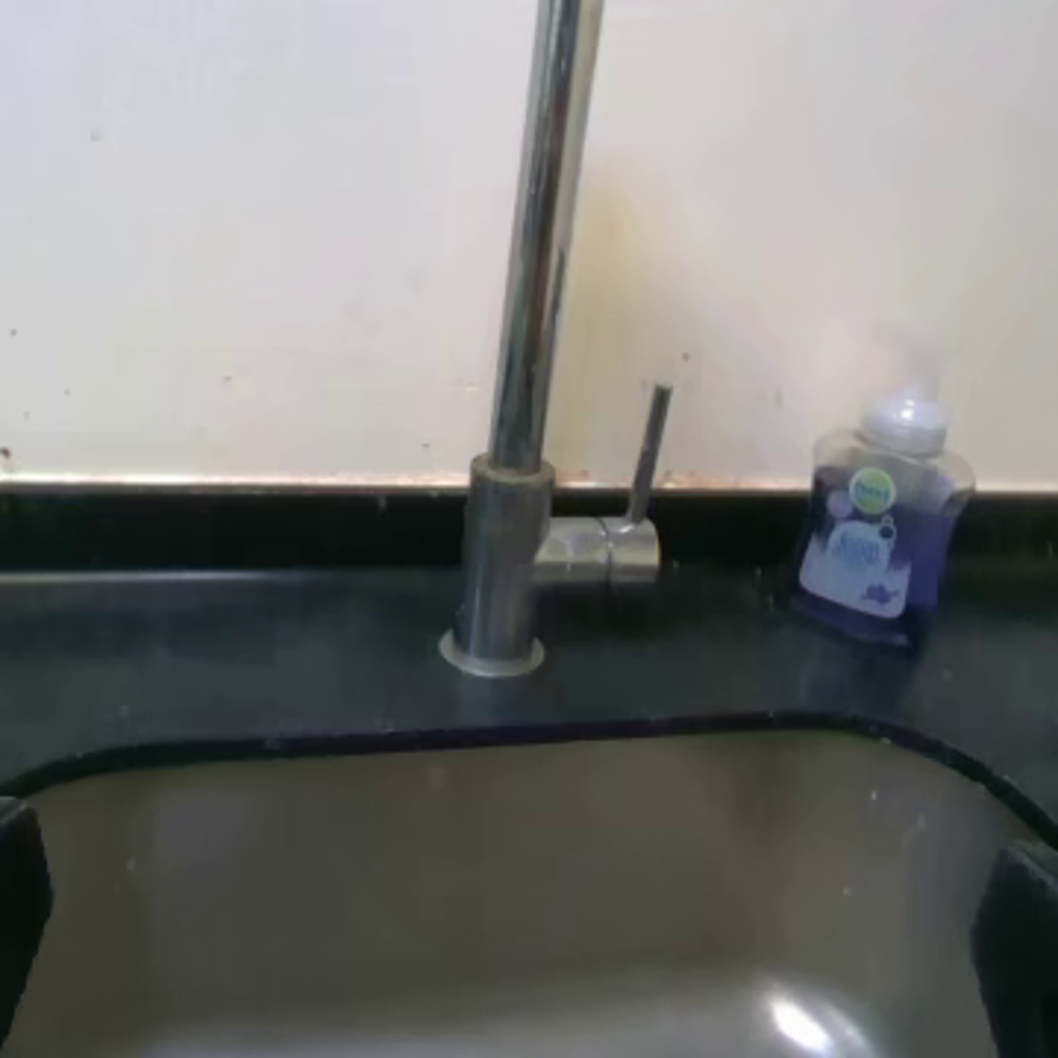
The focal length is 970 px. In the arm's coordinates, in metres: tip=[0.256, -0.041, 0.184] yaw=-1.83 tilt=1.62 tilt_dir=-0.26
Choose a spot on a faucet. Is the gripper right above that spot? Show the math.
Faucet: at (530, 354)
Spot straight below the gripper: below the picture
Offset right in the picture ≈ 0.004 m
Offset up in the picture ≈ 0.305 m
Picture right, in the arm's axes = (cos(yaw), sin(yaw)) = (cos(-1.83), sin(-1.83)) = (-0.256, -0.967)
Picture up, in the arm's axes = (-sin(yaw), cos(yaw)) = (0.967, -0.256)
Move = offset right · picture right + offset up · picture up = 0.004 · (-0.256, -0.967) + 0.305 · (0.967, -0.256) = (0.294, -0.082) m
Goal = tip + move = (0.256, -0.041) + (0.294, -0.082) = (0.550, -0.123) m
Length of the move = √(0.294² + (-0.082)²) = 0.305 m
Lined up (within 0.02 m)? 0.305 ≥ 0.02, so no
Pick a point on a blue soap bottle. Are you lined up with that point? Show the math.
Blue soap bottle: at (874, 524)
Spot straight below the gripper: below the picture
Offset right in the picture ≈ 0.187 m
Offset up in the picture ≈ 0.375 m
Picture right, in the arm's axes = (cos(yaw), sin(yaw)) = (cos(-1.83), sin(-1.83)) = (-0.256, -0.967)
Picture up, in the arm's axes = (-sin(yaw), cos(yaw)) = (0.967, -0.256)
Move = offset right · picture right + offset up · picture up = 0.187 · (-0.256, -0.967) + 0.375 · (0.967, -0.256) = (0.315, -0.277) m
Goal = tip + move = (0.256, -0.041) + (0.315, -0.277) = (0.571, -0.318) m
Length of the move = √(0.315² + (-0.277)²) = 0.419 m
Lined up (within 0.02 m)? 0.419 ≥ 0.02, so no
